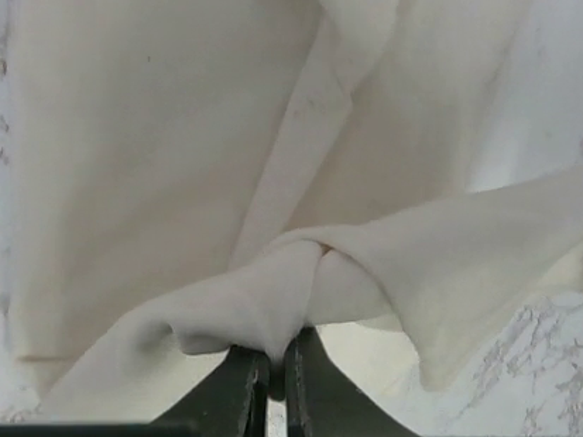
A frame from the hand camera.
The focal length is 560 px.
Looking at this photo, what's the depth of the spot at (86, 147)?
20.4 cm

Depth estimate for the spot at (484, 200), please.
14.9 cm

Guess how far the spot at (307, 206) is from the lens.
24.5 cm

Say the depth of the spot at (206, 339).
11.8 cm

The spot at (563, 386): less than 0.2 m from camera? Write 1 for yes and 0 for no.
0

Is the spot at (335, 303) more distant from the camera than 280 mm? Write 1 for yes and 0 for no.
0

